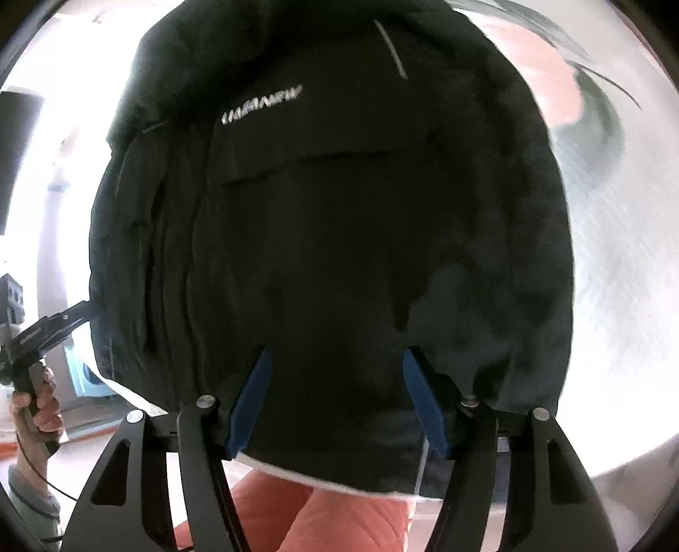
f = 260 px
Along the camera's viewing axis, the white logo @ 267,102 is sixteen centimetres out.
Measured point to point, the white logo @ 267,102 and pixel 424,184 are fourteen centimetres apart.
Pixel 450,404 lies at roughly eight centimetres from the camera.
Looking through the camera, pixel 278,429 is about seventeen centimetres away.
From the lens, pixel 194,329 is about nineteen centimetres away.
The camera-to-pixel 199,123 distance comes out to twenty centimetres.
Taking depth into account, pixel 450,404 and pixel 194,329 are nineteen centimetres apart.
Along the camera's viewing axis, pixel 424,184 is thirteen centimetres out.
